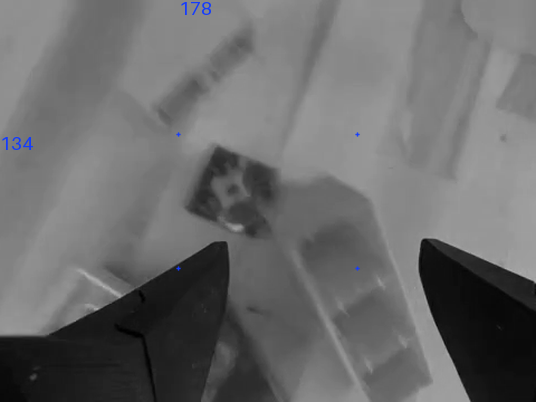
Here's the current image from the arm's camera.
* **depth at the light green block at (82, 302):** 0.145m.
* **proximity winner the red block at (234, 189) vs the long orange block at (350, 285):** The long orange block.
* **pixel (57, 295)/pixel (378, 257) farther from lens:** Pixel (57, 295).
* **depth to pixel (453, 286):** 0.084m.
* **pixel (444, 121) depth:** 0.183m.
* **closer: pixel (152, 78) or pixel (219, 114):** Pixel (152, 78).
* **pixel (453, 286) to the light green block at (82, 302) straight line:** 0.132m.
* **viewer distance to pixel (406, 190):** 0.177m.
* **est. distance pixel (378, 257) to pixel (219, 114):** 0.104m.
